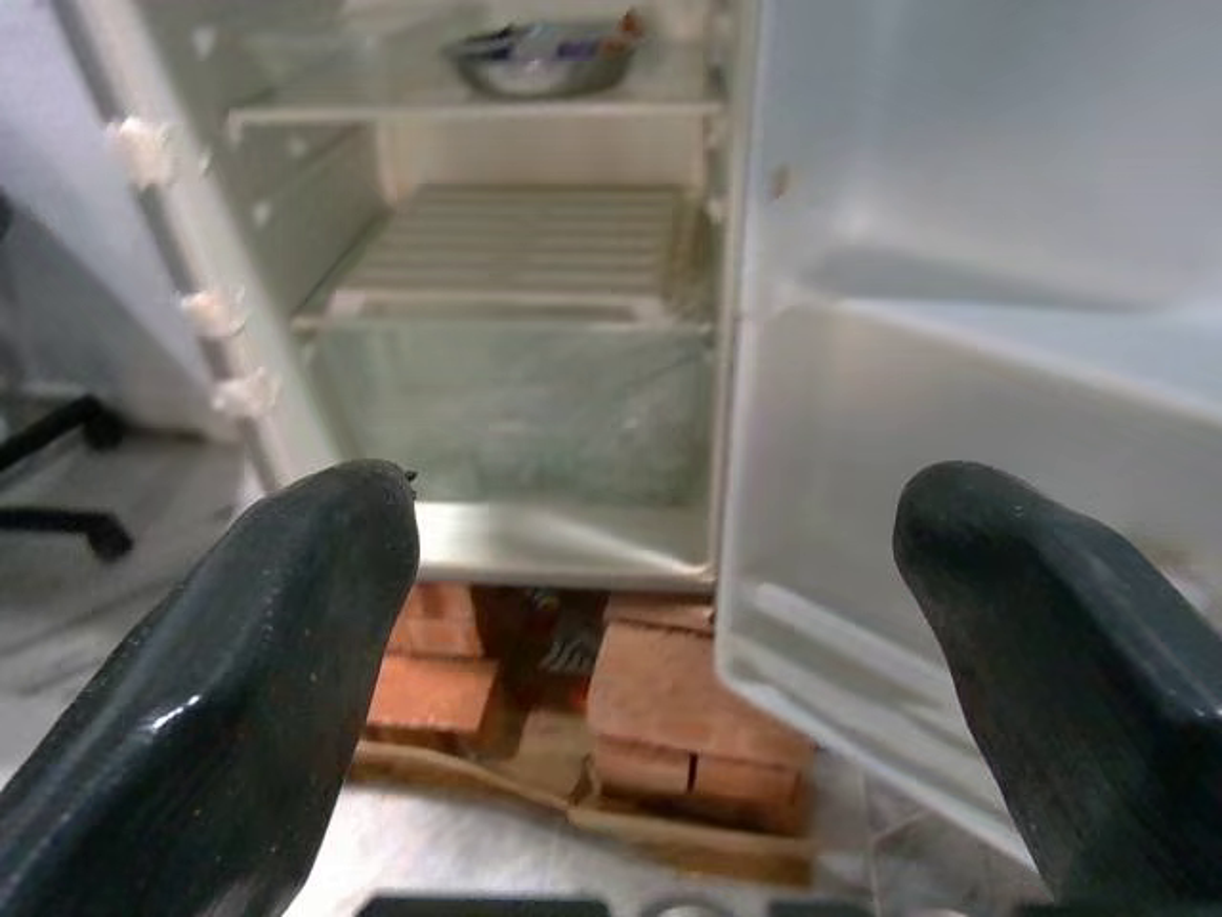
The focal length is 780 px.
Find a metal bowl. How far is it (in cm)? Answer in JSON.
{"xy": [545, 52], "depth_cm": 55.9}
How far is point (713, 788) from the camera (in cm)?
74.6
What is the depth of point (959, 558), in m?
0.09
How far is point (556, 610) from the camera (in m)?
1.00
